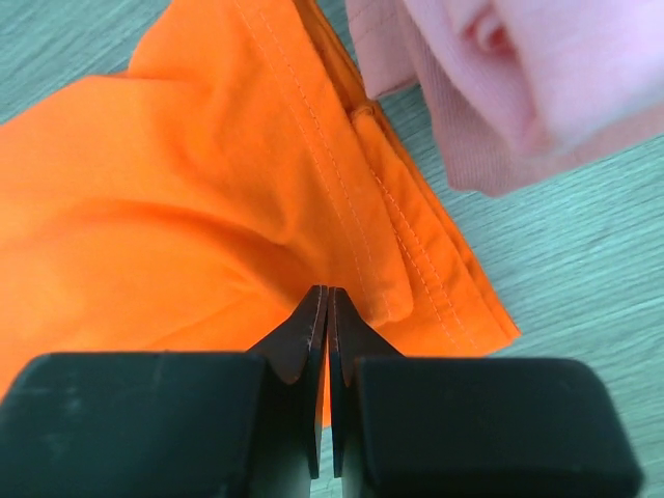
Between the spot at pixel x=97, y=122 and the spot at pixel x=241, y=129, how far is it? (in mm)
approx. 58 mm

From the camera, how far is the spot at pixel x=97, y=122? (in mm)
approx. 155 mm

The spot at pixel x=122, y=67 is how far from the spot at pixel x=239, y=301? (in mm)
approx. 108 mm

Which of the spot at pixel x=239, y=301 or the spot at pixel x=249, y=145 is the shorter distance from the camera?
the spot at pixel x=249, y=145

